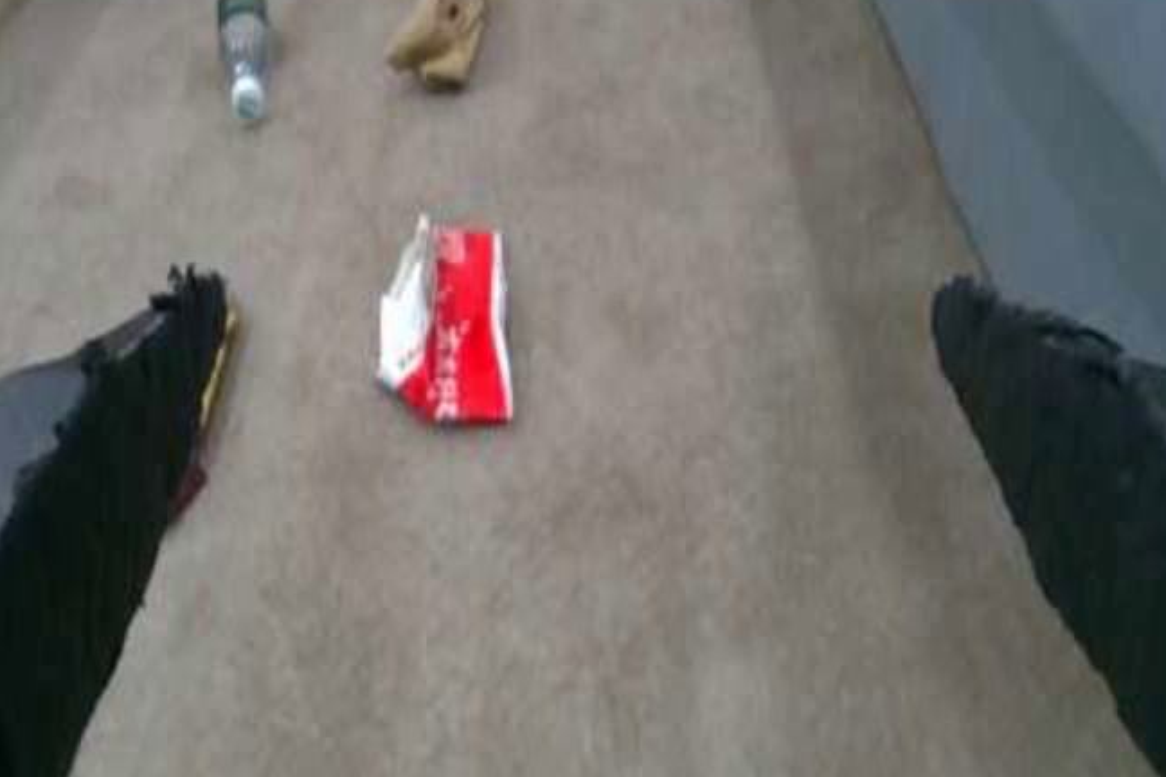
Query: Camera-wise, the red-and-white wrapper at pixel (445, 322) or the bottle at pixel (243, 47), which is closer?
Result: the red-and-white wrapper
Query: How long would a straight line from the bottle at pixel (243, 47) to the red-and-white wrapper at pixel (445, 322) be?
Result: approx. 43.3 centimeters
